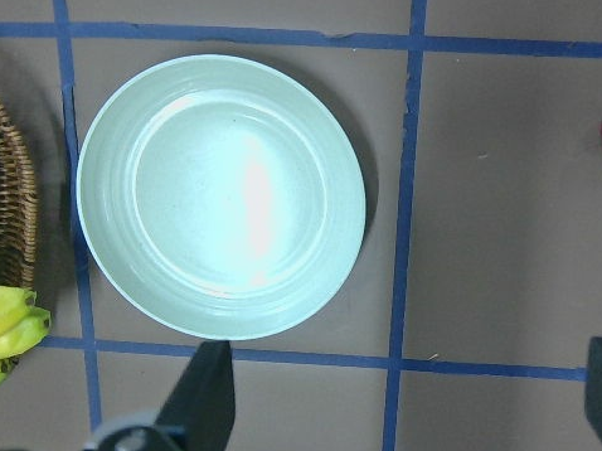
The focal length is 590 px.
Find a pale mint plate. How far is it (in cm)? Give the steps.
Position in the image: (221, 190)
Opposite edges: (77, 197), (364, 197)
Span in the image = 364 - 77 = 287 px
Physical span ≈ 19.3 cm
Depth = focal length * physical span / span in the image = 590 * 19.3 / 287 = 39.7 cm
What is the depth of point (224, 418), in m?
0.134
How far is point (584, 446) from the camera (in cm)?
46.0
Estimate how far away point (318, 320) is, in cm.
44.2
